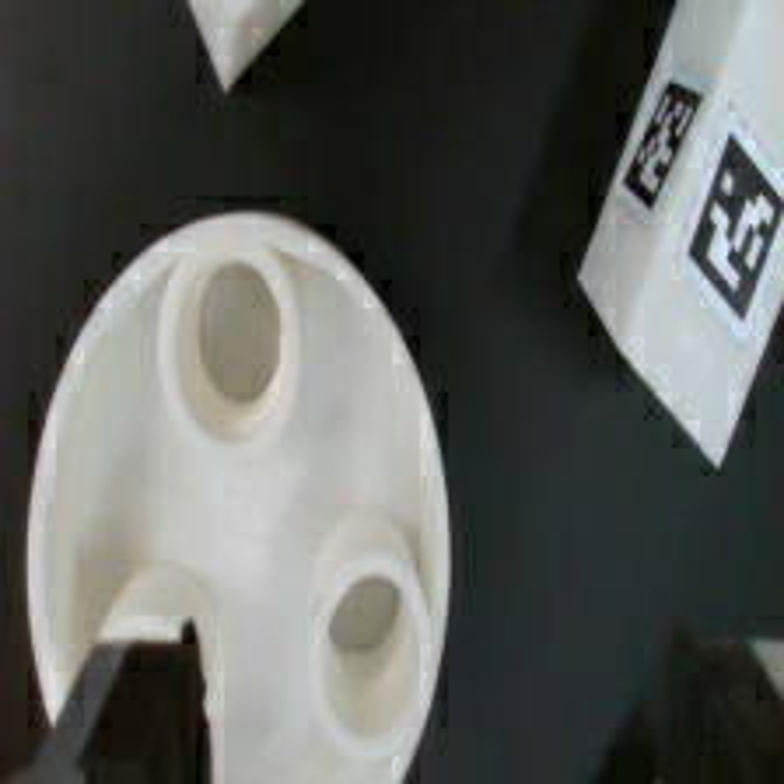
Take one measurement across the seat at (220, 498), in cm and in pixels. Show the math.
Actual size: about 9.7 cm
Endpoints: (33, 498), (446, 498)
Size in pixels = 446 - 33 = 413 px
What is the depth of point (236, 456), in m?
0.133
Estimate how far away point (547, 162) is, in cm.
16.8
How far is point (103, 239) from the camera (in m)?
0.151
